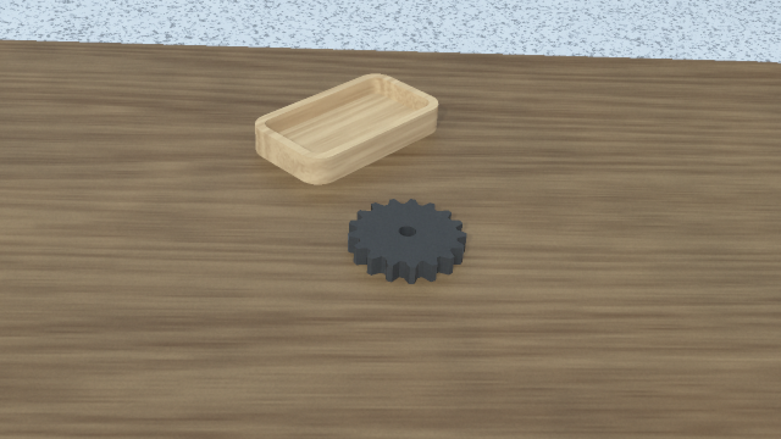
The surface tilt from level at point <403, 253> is 0 degrees.
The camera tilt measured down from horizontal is 35 degrees.
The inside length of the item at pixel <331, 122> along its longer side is 6.7 cm.
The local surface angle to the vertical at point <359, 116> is 90 degrees.
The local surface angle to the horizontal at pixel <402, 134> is 90 degrees.
